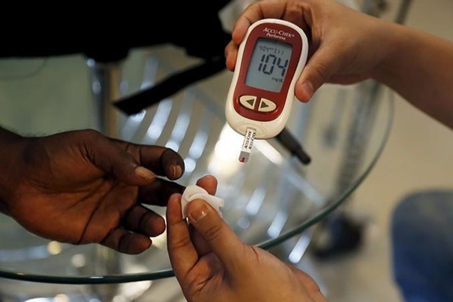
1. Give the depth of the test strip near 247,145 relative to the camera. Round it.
71 cm.
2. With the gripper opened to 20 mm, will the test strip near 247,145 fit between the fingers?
Yes.
